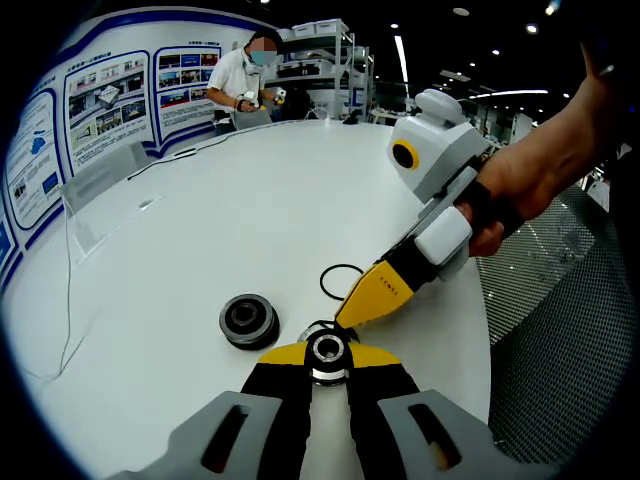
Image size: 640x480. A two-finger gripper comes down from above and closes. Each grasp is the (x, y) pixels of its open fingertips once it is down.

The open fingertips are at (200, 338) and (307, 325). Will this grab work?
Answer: Yes

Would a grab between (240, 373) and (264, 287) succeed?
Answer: Yes

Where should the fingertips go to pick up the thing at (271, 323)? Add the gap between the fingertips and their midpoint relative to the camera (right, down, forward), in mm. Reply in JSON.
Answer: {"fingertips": [[214, 343], [288, 306]], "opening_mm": 67, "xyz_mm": [-56, 61, 146]}

